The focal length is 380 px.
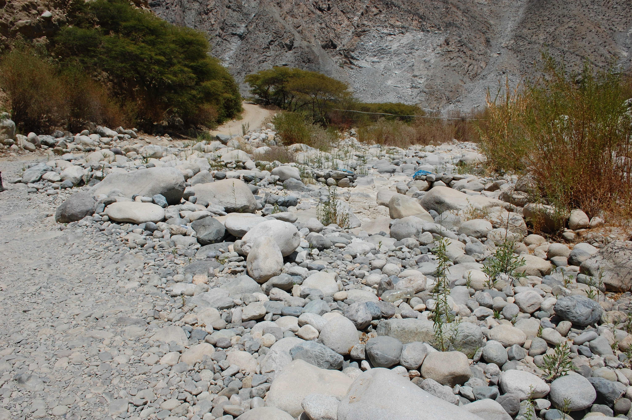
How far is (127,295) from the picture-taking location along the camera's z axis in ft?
8.81

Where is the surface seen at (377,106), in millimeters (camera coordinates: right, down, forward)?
(3922, -6608, 23922)

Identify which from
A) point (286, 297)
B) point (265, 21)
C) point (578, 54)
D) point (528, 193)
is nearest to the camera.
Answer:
point (286, 297)

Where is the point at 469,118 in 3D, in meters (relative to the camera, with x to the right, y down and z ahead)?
(6.07, -3.61, 14.88)

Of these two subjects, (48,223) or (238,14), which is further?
(238,14)

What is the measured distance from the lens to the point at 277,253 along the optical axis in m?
3.06

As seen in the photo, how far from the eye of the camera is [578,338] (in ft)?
7.04

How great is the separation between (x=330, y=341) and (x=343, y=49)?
36347 mm

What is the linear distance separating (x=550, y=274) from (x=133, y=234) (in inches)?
145

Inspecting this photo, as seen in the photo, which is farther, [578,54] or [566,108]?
[578,54]

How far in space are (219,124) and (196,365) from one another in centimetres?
1606

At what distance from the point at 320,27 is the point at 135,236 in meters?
36.5

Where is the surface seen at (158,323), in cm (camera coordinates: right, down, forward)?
(-101, 72, 241)

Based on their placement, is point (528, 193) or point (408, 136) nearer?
point (528, 193)

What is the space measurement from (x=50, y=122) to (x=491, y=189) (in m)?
9.08

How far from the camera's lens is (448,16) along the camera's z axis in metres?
35.2

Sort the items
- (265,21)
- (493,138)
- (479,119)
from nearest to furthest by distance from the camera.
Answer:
(493,138) → (479,119) → (265,21)

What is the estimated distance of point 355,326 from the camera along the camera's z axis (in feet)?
7.58

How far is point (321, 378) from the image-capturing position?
1.85 meters

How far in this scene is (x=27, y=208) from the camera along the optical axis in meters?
4.26

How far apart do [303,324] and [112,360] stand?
3.54 ft

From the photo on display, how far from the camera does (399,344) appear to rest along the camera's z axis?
2.06 m

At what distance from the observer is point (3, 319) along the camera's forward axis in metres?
2.32
